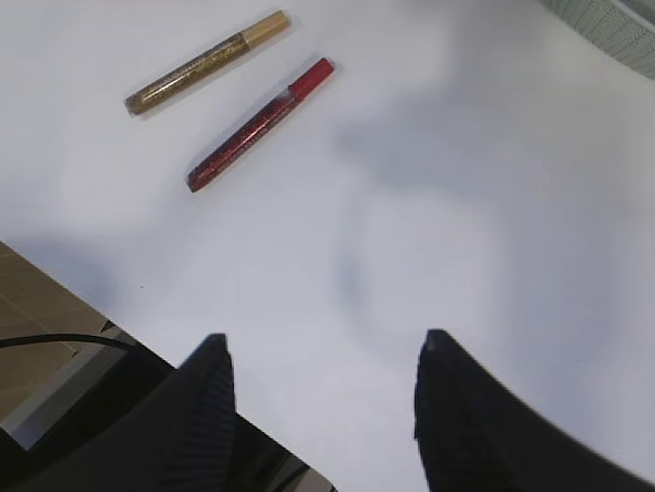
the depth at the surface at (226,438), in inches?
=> ~4.4 inches
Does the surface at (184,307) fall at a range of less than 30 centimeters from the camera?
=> nope
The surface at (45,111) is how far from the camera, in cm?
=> ~40.8 centimeters
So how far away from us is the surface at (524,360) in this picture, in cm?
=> ~35.8 centimeters
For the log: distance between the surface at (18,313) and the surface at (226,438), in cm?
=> ~133.2 centimeters
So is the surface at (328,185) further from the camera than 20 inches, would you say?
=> nope
